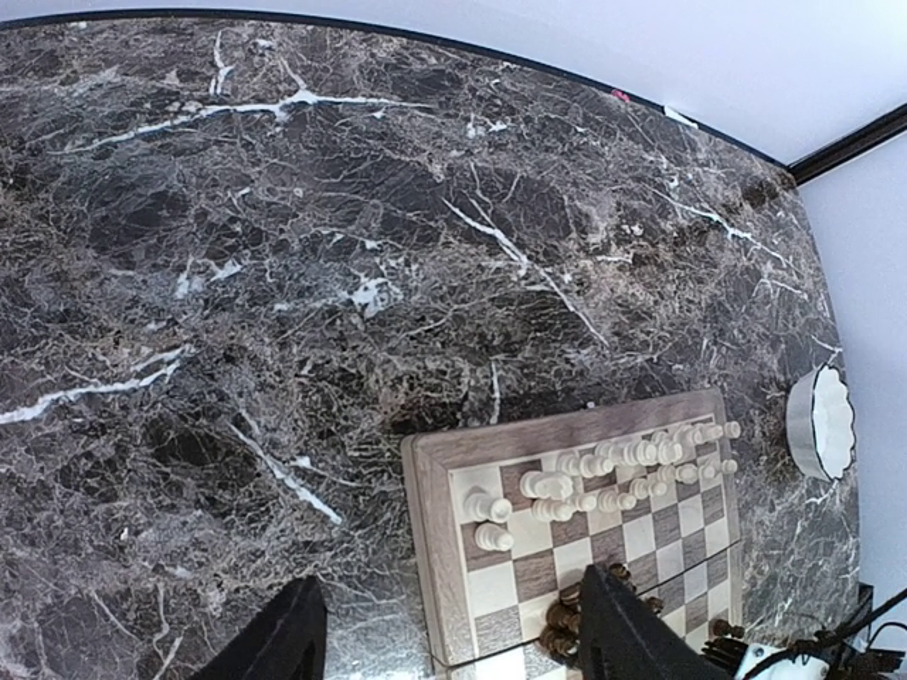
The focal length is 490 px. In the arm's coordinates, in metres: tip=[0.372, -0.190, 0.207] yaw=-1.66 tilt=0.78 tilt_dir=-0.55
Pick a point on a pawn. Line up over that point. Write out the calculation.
Pawn: at (492, 539)
Going straight down, the gripper lands at: (315, 517)
Offset right in the image ≈ 0.092 m
Offset up in the image ≈ -0.012 m
Image right, in the arm's axes = (cos(yaw), sin(yaw)) = (cos(-1.66), sin(-1.66)) = (-0.089, -0.996)
Image up, in the arm's axes = (-sin(yaw), cos(yaw)) = (0.996, -0.089)
Move = offset right · image right + offset up · image up = 0.092 · (-0.089, -0.996) + (-0.012) · (0.996, -0.089) = (-0.020, -0.091) m
Goal = tip + move = (0.372, -0.190) + (-0.020, -0.091) = (0.352, -0.281) m
Length of the move = √((-0.020)² + (-0.091)²) = 0.093 m
Lined up already (within 0.02 m)? 0.093 ≥ 0.02, so no
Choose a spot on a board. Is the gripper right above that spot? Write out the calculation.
Board: at (486, 601)
Going straight down, the gripper lands at: (315, 517)
Offset right in the image ≈ 0.096 m
Offset up in the image ≈ -0.054 m
Image right, in the arm's axes = (cos(yaw), sin(yaw)) = (cos(-1.66), sin(-1.66)) = (-0.089, -0.996)
Image up, in the arm's axes = (-sin(yaw), cos(yaw)) = (0.996, -0.089)
Move = offset right · image right + offset up · image up = 0.096 · (-0.089, -0.996) + (-0.054) · (0.996, -0.089) = (-0.062, -0.091) m
Goal = tip + move = (0.372, -0.190) + (-0.062, -0.091) = (0.310, -0.281) m
Length of the move = √((-0.062)² + (-0.091)²) = 0.110 m
Lined up (within 0.02 m)? 0.110 ≥ 0.02, so no
